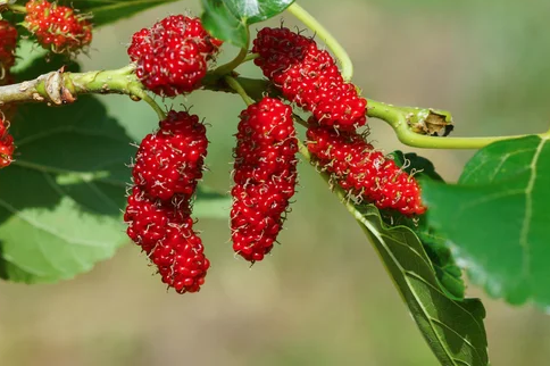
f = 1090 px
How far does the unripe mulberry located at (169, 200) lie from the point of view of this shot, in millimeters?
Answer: 162
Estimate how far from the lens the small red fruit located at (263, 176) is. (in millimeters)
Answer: 159
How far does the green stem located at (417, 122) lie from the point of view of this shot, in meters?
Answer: 0.166
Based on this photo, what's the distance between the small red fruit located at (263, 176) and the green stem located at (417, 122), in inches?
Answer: 1.0
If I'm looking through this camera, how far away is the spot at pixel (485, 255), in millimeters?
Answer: 139
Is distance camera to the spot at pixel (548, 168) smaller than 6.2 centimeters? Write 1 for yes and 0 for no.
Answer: 0
